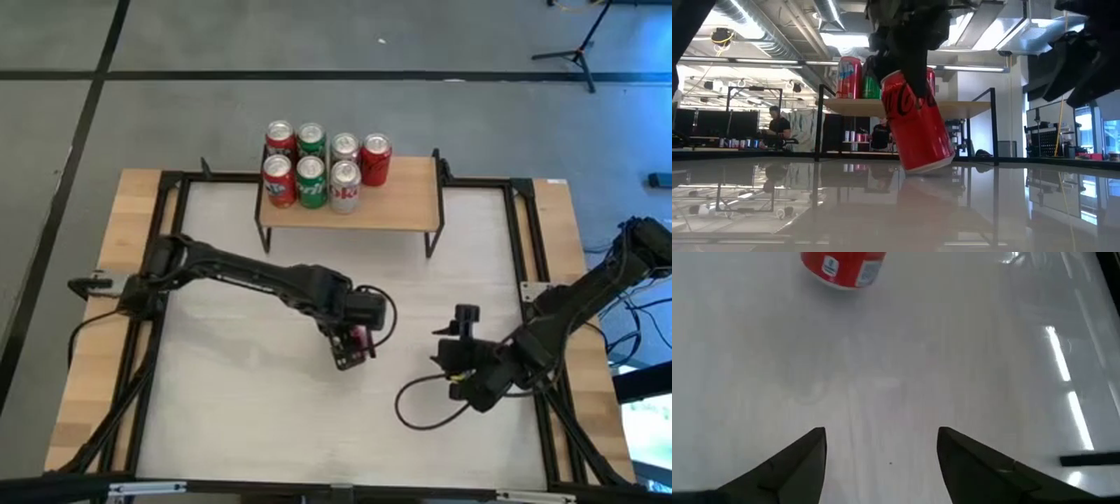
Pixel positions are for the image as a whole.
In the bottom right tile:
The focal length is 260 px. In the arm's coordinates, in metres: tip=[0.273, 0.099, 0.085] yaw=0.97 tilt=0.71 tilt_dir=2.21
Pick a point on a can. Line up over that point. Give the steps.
Can: pixel (838, 266)
Spot straight below the gripper: (839, 458)
Error right in the image: about -0.013 m
Error up in the image: about 0.138 m
Image right, in the arm's axes = (cos(yaw), sin(yaw)) = (cos(0.97), sin(0.97)) = (0.565, 0.825)
Image up, in the arm's axes = (-sin(yaw), cos(yaw)) = (-0.825, 0.565)
Move = error right * image right + error up * image up = -0.013 * (0.565, 0.825) + 0.138 * (-0.825, 0.565) = (-0.121, 0.067) m
Target = tip + move = (0.273, 0.099) + (-0.121, 0.067) = (0.152, 0.166) m
Distance to move = sqrt((-0.121)^2 + 0.067^2) = 0.138 m
Lined up already (within 0.02 m)? 0.138 >= 0.02, so no
